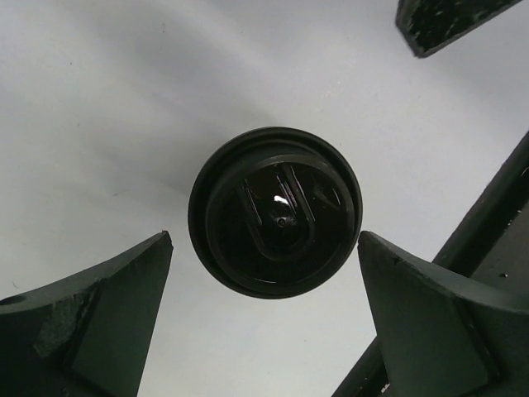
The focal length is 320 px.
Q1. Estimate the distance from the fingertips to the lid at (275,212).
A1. Something like 0.013 m.

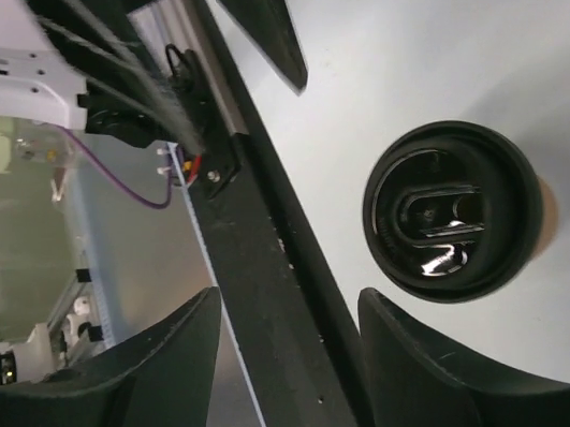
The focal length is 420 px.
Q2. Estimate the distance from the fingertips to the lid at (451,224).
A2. Something like 0.090 m.

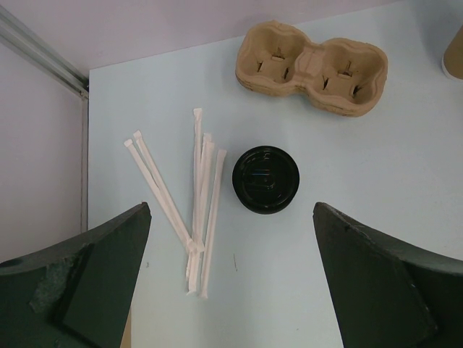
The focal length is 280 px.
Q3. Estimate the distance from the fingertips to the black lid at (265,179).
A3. Something like 0.255 m.

